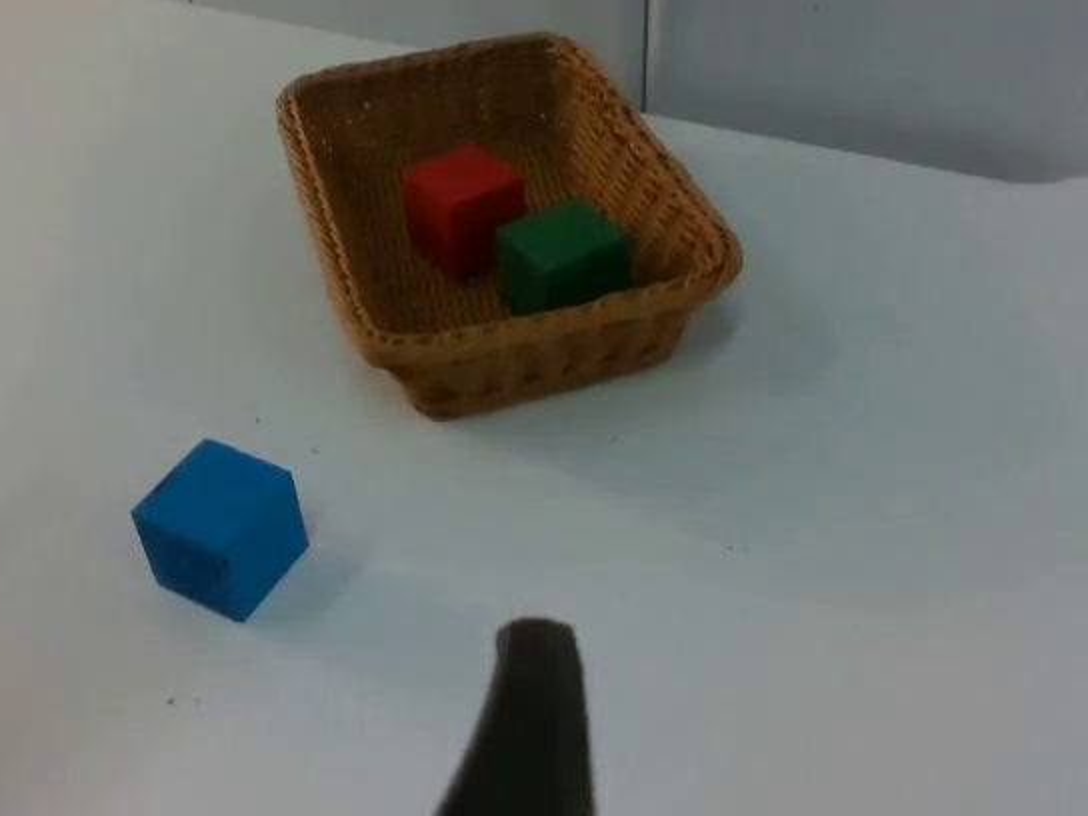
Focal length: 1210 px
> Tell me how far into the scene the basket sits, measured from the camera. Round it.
0.56m
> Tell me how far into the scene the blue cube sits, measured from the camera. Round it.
0.50m
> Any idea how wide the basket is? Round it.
0.19m
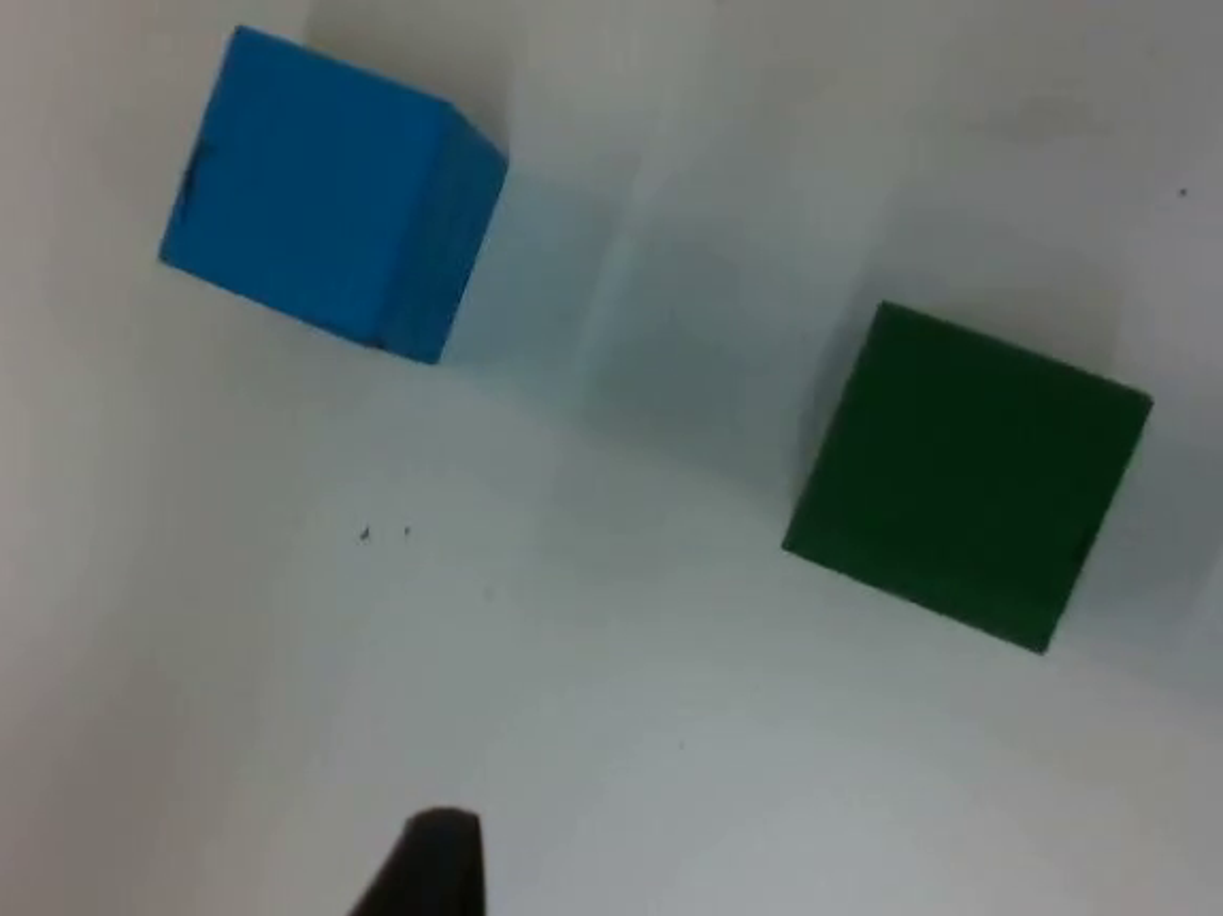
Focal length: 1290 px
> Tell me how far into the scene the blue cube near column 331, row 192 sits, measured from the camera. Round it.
0.26m
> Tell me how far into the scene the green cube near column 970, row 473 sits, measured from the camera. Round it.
0.23m
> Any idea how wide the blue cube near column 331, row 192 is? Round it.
0.06m
